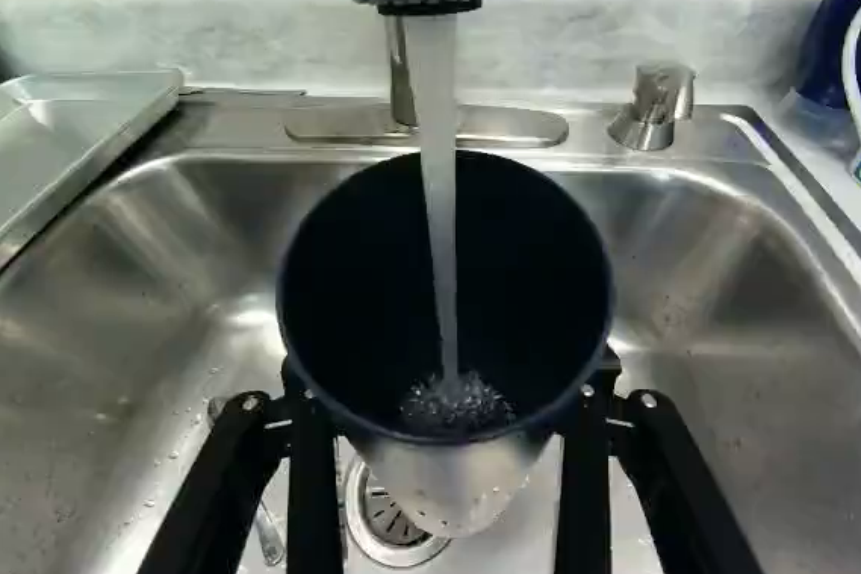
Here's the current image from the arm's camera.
In pixel coordinates with the origin at the top-left and y increasing downward, which has the smaller y value: the drain or the faucet?
the faucet
Suppose a hand passes sideways just in front of the lens, blocking the faucet later than the drain. From which side, right or left, did it enter?
left
Tearing strips off a print of this image starting at its bottom, which of the faucet or the drain is torn away first?
the drain
In a right-to-left scan of the image, is the faucet met after or before the midpoint?
before
